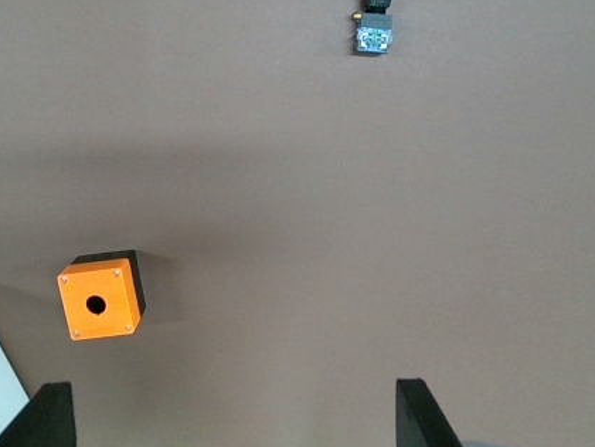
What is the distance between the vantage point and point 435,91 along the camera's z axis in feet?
1.984

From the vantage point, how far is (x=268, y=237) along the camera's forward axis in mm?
644

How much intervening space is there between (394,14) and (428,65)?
0.067m

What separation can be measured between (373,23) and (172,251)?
34.0 centimetres

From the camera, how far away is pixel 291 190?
629 mm

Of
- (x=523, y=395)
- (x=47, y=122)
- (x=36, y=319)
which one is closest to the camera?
(x=47, y=122)

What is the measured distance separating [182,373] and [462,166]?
42.1cm

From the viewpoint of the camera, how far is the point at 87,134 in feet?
1.969

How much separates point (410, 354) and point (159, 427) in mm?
332

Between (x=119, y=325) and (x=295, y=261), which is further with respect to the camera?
(x=295, y=261)

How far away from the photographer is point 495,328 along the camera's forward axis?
2.260ft

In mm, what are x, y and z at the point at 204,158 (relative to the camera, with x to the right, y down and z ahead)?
(-105, -74, 614)

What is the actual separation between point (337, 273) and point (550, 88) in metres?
0.315

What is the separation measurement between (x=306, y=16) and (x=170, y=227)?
28.2 cm

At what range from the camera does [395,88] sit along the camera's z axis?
0.602 m

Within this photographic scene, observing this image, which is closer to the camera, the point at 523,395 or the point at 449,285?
the point at 449,285

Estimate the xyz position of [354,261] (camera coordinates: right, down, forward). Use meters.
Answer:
(0.067, 0.044, 0.657)

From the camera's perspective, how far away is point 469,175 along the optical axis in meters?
0.633

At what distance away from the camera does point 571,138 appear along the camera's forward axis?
2.053 ft

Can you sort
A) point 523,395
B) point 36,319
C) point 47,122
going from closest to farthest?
point 47,122 → point 36,319 → point 523,395

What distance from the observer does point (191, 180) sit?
24.43 inches

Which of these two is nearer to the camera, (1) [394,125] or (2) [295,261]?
(1) [394,125]

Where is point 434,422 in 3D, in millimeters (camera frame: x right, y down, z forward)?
(31, 45, 128)
